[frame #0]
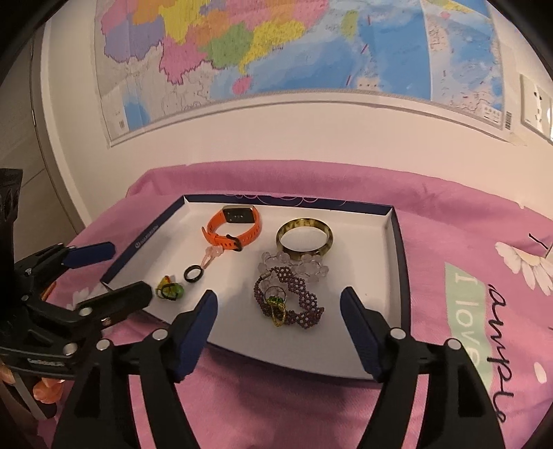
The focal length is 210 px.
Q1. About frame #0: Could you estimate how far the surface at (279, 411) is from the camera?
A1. Somewhere near 108 mm.

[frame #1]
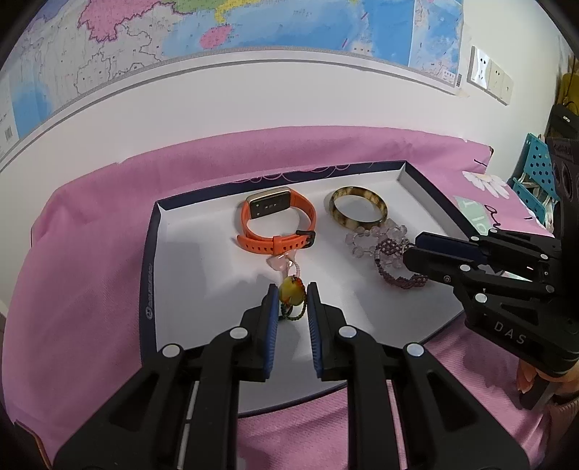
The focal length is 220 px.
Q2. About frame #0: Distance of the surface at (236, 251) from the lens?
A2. About 234 mm from the camera.

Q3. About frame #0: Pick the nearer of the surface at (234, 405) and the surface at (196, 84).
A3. It's the surface at (234, 405).

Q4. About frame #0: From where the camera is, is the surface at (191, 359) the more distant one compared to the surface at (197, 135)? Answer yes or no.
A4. No

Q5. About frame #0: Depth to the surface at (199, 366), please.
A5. Estimated at 138 mm.

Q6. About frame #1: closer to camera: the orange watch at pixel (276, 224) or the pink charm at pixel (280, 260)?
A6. The pink charm is closer to the camera.

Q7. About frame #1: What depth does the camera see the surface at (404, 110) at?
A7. That's 299 mm.

